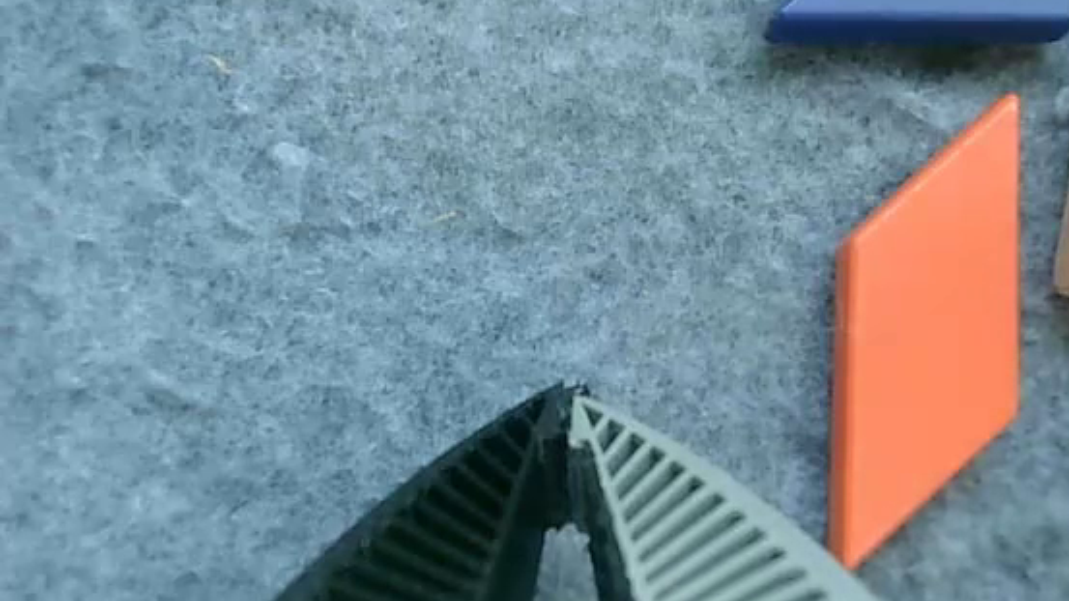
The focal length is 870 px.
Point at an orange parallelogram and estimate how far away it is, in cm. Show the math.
Pixel: (924, 360)
Edge pixels: (837, 328), (1017, 334)
Size in pixels = √((1017 − 837)² + (334 − 328)²) = 180 px
True size ≈ 2.6 cm
Distance = focal length × true size / size in pixels = 870 × 2.6 / 180 = 12.6 cm
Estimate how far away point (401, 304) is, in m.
0.135
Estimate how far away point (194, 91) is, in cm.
13.8
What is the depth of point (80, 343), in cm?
13.4
